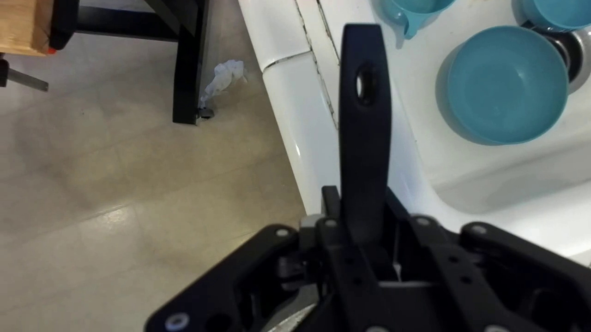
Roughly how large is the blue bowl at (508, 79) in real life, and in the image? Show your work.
Physical size ≈ 14.5 cm
Opposite edges: (507, 26), (507, 144)
Apparent size = 144 - 26 = 118 px
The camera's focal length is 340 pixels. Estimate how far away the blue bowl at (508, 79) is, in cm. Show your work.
Depth = focal length × physical size / apparent size = 340 × 14.5 / 118 = 41.8 cm
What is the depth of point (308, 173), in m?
0.258
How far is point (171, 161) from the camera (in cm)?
123.6
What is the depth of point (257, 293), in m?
0.104
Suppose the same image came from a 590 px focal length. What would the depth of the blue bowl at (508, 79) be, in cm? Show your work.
Depth = focal length × physical size / apparent size = 590 × 14.5 / 118 = 72.5 cm
